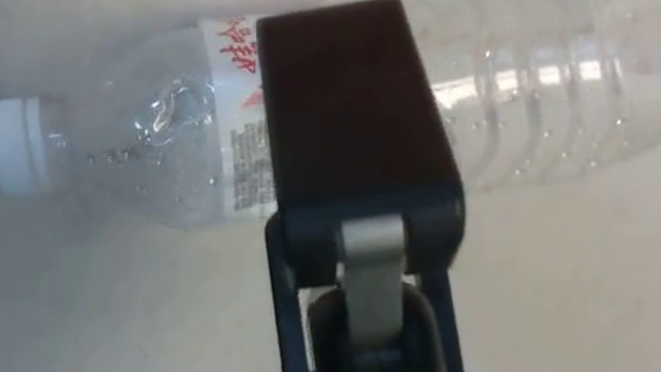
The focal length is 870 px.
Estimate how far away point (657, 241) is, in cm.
40.7
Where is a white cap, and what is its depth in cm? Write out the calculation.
Location: (13, 133)
Edges: (9, 98), (23, 193)
Span in pixels = √((23 - 9)² + (193 - 98)²) = 96 px
Actual span ≈ 3.1 cm
Depth = focal length × actual span / span in pixels = 870 × 3.1 / 96 = 28.1 cm
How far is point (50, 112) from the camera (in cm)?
28.3
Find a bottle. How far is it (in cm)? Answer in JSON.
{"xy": [554, 79], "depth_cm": 27.6}
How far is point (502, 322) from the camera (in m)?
0.428
